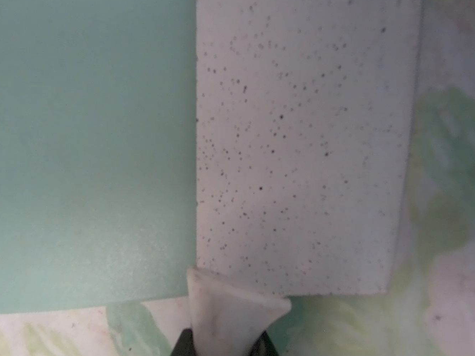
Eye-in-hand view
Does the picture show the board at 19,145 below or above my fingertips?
The board at 19,145 appears above the fingertips in the picture.
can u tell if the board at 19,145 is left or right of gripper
Should be left.
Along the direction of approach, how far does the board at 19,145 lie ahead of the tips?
0.024 m.
